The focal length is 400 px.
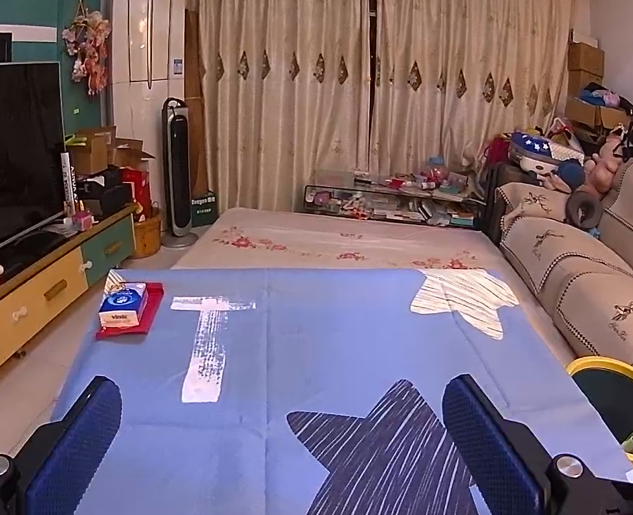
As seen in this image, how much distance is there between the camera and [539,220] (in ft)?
6.297

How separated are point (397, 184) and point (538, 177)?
1.004 meters

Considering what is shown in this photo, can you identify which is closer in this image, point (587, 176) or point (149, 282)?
point (149, 282)

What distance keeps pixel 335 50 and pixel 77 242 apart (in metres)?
2.179

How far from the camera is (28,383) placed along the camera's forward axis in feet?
3.864

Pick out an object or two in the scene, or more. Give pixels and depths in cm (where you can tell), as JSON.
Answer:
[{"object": "bin", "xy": [623, 397]}, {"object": "blue star-patterned tablecloth", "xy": [280, 338], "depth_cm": 48.0}, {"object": "red tray", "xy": [150, 312], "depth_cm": 49.5}]

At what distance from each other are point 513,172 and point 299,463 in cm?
245.5

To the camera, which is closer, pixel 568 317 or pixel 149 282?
pixel 149 282

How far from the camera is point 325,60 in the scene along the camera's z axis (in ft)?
8.775

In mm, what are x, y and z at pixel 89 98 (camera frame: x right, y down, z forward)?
(-1451, -1067, 2143)

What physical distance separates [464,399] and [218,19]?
3142 mm

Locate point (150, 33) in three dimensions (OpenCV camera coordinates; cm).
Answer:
(-105.2, -150.5, 216.7)

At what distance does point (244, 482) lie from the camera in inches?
11.24

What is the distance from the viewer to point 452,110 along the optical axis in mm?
2726

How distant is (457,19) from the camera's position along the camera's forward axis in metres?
2.409

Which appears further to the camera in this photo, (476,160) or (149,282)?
(476,160)

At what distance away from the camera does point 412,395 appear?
401 millimetres

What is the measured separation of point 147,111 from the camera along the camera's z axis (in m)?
2.357
